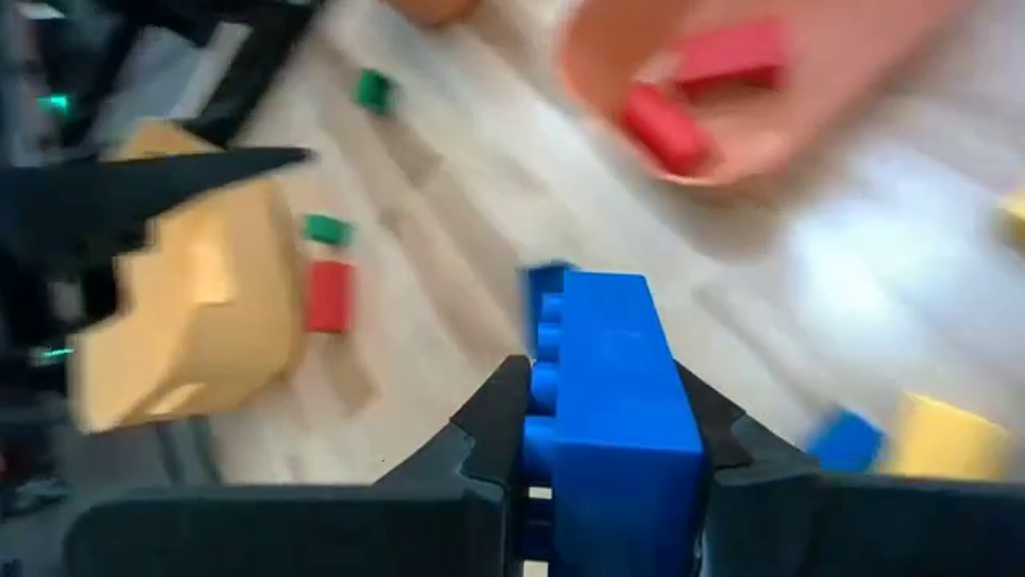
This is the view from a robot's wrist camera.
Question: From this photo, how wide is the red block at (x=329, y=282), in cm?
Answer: 3.7 cm.

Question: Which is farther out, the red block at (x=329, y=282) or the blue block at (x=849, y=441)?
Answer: The red block.

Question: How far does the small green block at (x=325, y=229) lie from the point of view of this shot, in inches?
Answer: 18.6 in.

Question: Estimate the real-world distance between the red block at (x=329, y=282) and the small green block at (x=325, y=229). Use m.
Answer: 0.052 m.

